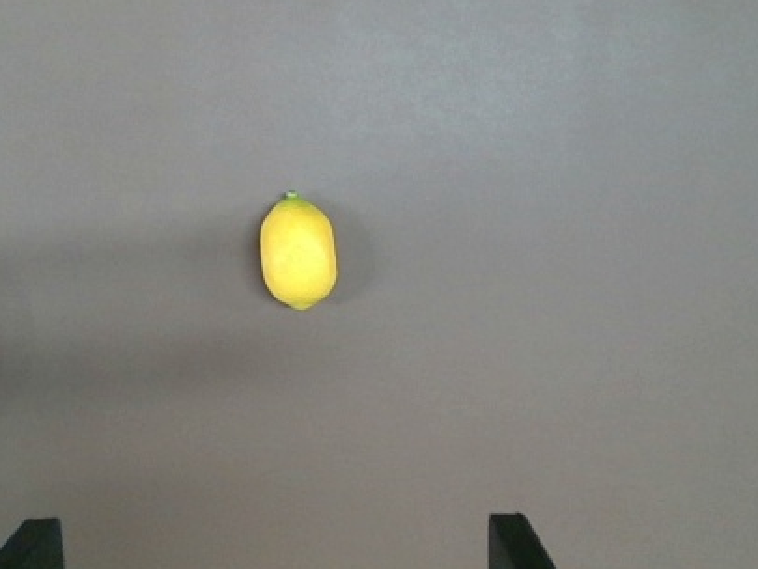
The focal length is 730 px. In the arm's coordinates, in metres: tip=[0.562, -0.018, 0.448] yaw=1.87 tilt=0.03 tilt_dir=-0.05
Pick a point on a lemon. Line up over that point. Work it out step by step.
Lemon: at (297, 250)
Going straight down, the gripper lands at: (311, 264)
Offset right in the picture ≈ -0.010 m
Offset up in the picture ≈ 0.011 m
Picture right, in the arm's axes = (cos(yaw), sin(yaw)) = (cos(1.87), sin(1.87)) = (-0.295, 0.956)
Picture up, in the arm's axes = (-sin(yaw), cos(yaw)) = (-0.956, -0.295)
Move = offset right × picture right + offset up × picture up = -0.010 × (-0.295, 0.956) + 0.011 × (-0.956, -0.295) = (-0.008, -0.013) m
Goal = tip + move = (0.562, -0.018) + (-0.008, -0.013) = (0.554, -0.031) m
Length of the move = √((-0.008)² + (-0.013)²) = 0.015 m
Already lined up (within 0.02 m)? 0.015 < 0.02, so yes
